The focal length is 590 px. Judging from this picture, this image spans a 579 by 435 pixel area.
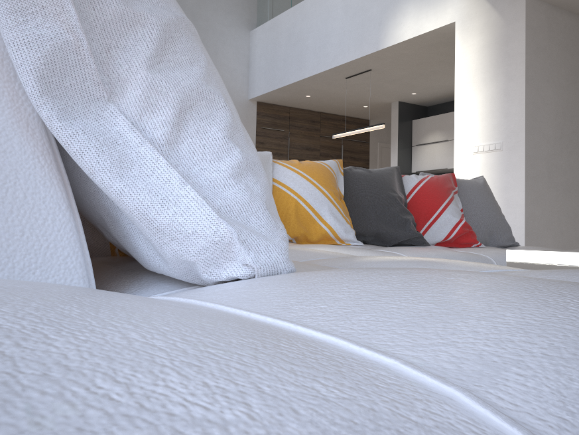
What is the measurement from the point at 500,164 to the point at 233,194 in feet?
15.7

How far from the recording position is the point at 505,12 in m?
4.97

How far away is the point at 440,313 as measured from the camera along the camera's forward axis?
31 cm

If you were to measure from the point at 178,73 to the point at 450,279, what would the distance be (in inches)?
13.4

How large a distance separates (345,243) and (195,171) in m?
1.93

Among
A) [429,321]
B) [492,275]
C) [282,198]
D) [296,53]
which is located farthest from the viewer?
[296,53]

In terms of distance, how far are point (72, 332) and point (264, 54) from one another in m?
8.64

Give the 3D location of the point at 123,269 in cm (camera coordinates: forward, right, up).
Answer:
(73, -21, -6)

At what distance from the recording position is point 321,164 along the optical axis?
8.68ft

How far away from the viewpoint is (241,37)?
8.81 m

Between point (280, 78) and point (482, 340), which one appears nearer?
point (482, 340)

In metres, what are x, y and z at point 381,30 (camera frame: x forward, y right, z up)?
(6.32, 1.00, 2.02)

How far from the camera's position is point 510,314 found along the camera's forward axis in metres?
0.31

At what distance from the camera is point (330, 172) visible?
8.62 feet

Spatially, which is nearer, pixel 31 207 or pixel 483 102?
pixel 31 207

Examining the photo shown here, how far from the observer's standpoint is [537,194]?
4844mm

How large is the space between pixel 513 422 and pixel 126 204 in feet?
1.38

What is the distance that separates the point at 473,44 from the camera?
524cm

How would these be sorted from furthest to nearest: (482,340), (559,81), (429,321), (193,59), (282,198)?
(559,81), (282,198), (193,59), (429,321), (482,340)

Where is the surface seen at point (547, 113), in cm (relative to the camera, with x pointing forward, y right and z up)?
(494, 218, 88)

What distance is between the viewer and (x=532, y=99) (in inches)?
190

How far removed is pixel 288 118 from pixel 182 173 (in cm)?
880

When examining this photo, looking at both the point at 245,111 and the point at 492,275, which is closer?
the point at 492,275
